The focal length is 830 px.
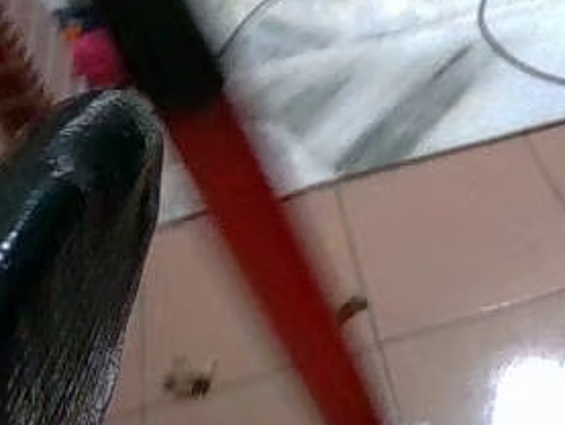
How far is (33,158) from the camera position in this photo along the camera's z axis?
81 millimetres

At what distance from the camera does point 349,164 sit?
116.2cm

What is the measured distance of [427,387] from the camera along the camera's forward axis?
93.1 cm

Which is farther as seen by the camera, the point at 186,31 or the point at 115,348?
the point at 186,31

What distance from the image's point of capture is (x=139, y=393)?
1012mm

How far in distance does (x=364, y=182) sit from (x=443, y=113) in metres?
0.164

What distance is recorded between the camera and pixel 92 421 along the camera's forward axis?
0.293 ft

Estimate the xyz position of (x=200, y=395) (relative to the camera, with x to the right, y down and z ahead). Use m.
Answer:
(-0.089, 0.203, 0.991)

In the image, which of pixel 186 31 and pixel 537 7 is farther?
pixel 537 7

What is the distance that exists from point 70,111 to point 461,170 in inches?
41.39

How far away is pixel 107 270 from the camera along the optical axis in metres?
0.084

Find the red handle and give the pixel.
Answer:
[294, 334]

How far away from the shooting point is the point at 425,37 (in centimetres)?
129.6

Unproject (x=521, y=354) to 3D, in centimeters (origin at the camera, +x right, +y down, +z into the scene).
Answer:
(26.6, 15.7, 92.8)

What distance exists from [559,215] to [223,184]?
0.930 m

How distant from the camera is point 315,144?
1.204m
